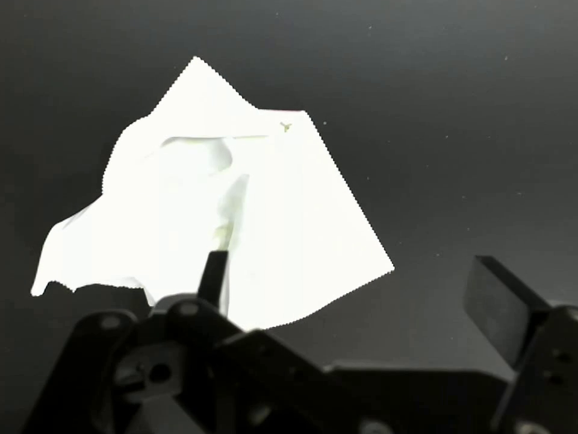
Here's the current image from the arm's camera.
What's the distance from my viewpoint to the cloth near column 294, row 223?
37.7cm
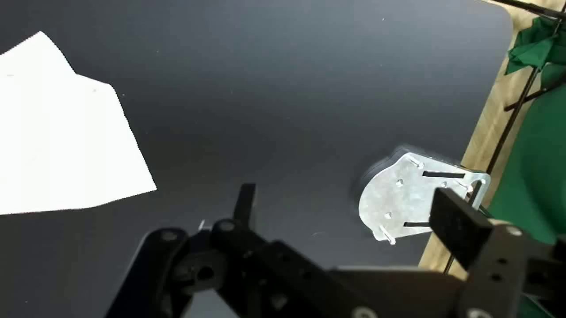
What's the distance from my viewpoint to the plate near column 393, row 194?
60.2cm
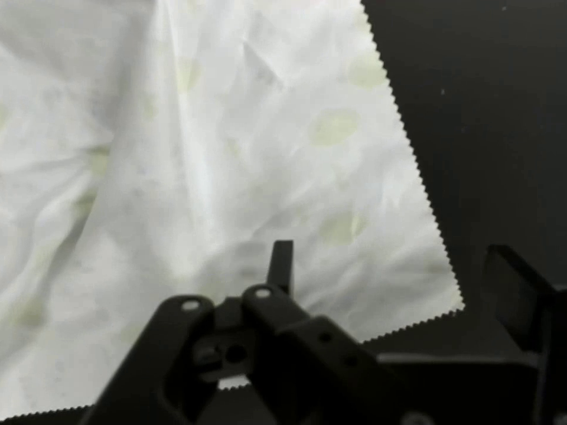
What's the distance from my viewpoint to the cloth near column 262, row 176?
16.9cm
